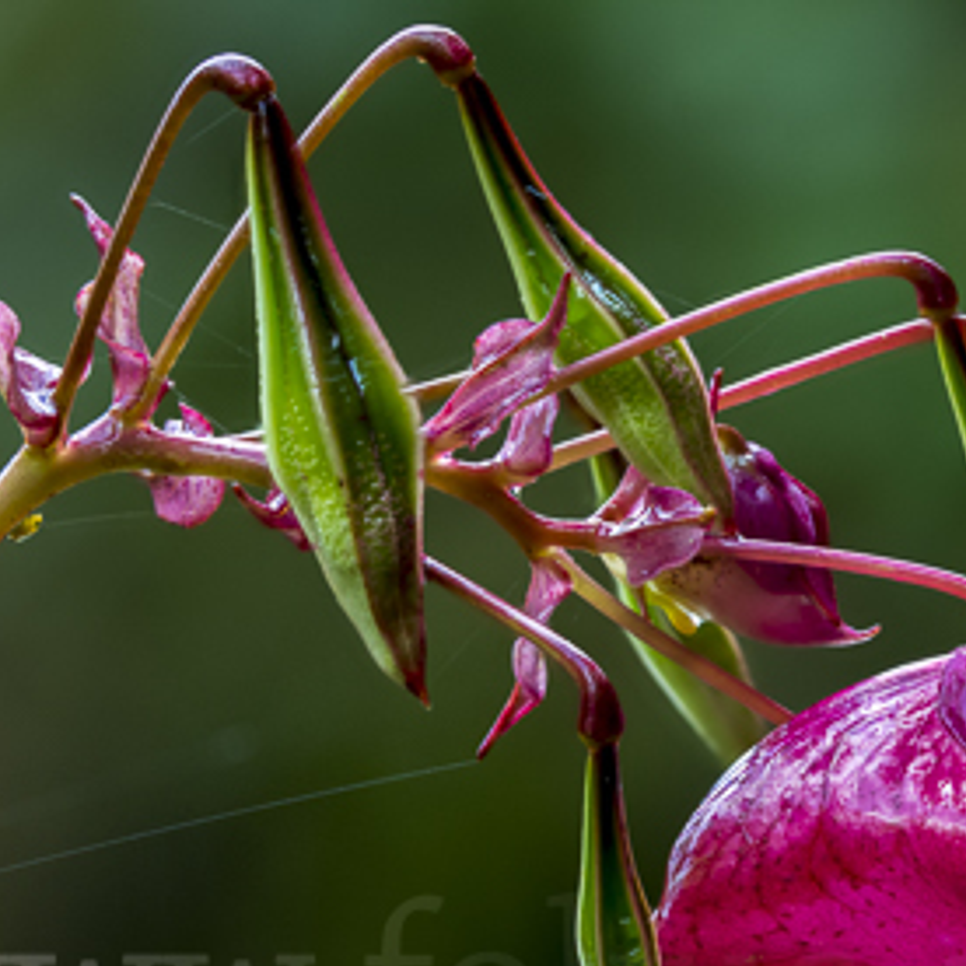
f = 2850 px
What's the seed pod at x=334, y=407's width?
-> 0.005 metres
How far back from the lens is the seed pod at x=334, y=407?
(1) 0.053 metres
(2) 0.097 metres
-> 2
How long is the seed pod at x=334, y=407, measured along its longest visible side?
-> 0.021 metres
